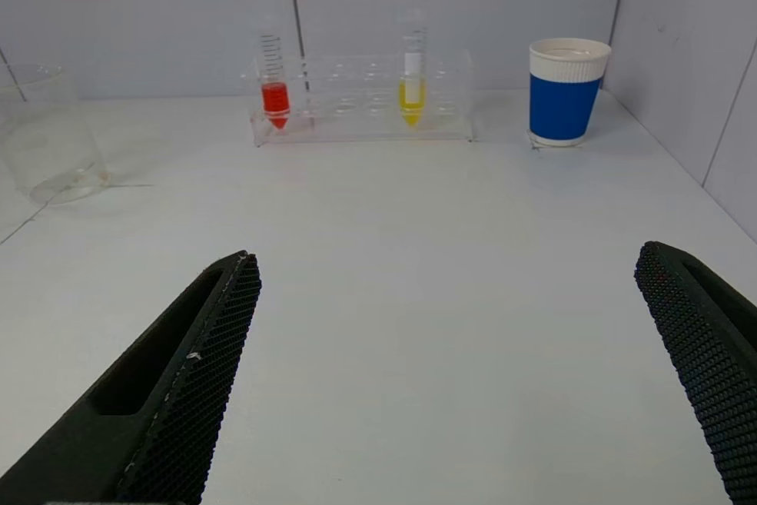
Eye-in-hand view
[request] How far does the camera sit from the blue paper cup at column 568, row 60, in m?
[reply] 0.457
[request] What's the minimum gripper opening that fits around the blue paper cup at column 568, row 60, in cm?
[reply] 6.3
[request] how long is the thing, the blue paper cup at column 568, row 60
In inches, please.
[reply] 4.2
